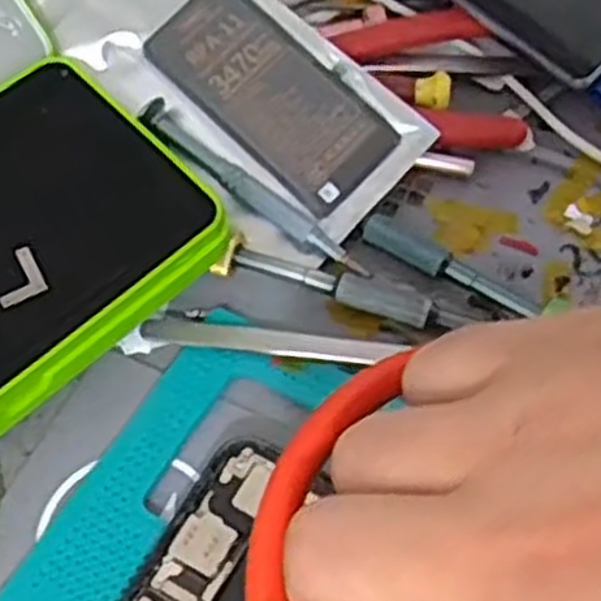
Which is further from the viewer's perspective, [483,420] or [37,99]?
[37,99]

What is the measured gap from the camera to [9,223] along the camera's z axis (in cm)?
33.0

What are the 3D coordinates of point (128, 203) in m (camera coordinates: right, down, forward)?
(-0.060, -0.034, 0.328)

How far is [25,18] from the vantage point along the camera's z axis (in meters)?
0.362

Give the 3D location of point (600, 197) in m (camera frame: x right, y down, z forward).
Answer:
(0.118, -0.041, 0.366)

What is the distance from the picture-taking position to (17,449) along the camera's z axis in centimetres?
32.2

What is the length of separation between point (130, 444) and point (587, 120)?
22.2cm

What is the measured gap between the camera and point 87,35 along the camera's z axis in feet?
1.233

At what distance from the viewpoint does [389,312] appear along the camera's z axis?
0.334 meters

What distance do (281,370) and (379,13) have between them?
6.40 inches

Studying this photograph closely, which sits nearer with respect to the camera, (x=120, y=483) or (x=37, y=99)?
(x=120, y=483)

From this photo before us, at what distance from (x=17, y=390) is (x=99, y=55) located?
0.148 meters

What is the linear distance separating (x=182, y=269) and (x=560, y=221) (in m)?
0.148

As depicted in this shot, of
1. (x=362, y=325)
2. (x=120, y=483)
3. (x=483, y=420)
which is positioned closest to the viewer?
(x=483, y=420)

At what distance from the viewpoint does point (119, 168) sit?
33.4 cm

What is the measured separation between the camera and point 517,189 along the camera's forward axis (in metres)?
0.369

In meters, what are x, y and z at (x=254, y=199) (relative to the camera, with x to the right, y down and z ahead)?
(-0.017, -0.038, 0.353)

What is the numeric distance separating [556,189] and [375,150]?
0.243 ft

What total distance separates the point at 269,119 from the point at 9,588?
0.640ft

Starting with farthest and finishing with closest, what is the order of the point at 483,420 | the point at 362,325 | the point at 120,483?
the point at 362,325
the point at 120,483
the point at 483,420

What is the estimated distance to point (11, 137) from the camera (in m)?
0.343

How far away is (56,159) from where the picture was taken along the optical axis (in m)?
0.338
